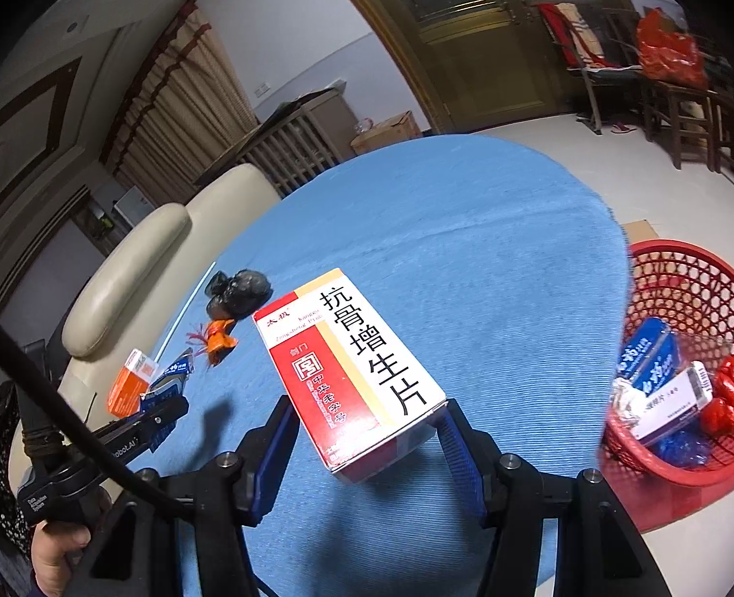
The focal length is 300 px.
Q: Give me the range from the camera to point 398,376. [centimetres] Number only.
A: 10.1
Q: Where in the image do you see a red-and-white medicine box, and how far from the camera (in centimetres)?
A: 346,364, 10.7 centimetres
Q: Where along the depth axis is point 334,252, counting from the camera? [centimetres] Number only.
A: 38.7
